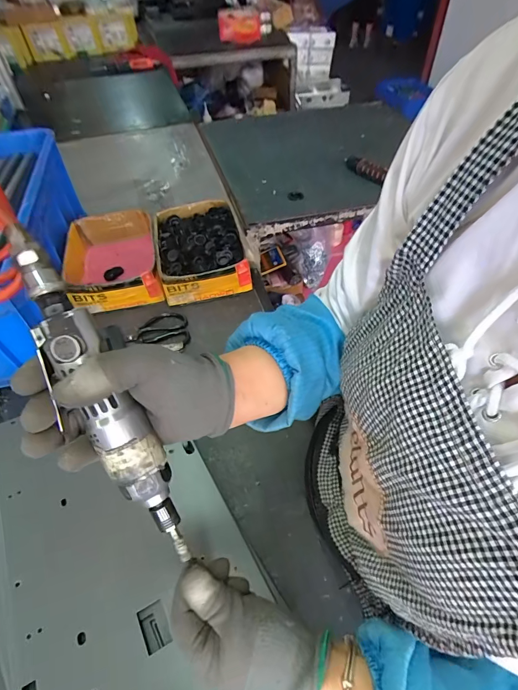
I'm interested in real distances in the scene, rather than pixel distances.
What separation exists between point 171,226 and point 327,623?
2.610ft

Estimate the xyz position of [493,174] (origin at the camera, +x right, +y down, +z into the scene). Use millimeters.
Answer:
(116, -83, 183)

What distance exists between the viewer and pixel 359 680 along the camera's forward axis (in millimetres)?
236

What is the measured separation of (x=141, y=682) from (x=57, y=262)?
2.389 feet

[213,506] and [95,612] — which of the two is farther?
[213,506]

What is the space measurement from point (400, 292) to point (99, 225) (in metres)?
0.868

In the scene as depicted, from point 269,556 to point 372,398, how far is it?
11.74 inches

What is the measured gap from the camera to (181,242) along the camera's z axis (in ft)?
2.567

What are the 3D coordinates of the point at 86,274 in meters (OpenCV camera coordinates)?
(-0.422, -0.168, 0.902)

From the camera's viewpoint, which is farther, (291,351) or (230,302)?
(230,302)

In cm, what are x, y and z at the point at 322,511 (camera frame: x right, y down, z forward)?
(7.3, 19.4, 40.0)

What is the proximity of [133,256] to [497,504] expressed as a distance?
93.3 cm

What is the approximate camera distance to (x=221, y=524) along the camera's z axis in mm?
596

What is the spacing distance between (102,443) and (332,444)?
25.4 cm

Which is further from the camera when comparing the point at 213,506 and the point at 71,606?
the point at 213,506

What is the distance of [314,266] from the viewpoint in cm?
143.5

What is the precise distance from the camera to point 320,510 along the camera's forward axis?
1.319 ft

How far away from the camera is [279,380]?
0.323 m

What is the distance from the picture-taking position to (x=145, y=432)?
26.4 cm

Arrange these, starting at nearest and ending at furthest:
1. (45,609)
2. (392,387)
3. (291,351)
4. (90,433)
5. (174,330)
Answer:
(392,387)
(90,433)
(291,351)
(45,609)
(174,330)

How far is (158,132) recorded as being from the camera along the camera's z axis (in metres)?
1.681

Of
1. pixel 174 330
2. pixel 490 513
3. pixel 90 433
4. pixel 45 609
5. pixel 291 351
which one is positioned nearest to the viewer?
pixel 490 513

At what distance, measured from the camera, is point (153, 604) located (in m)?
0.359
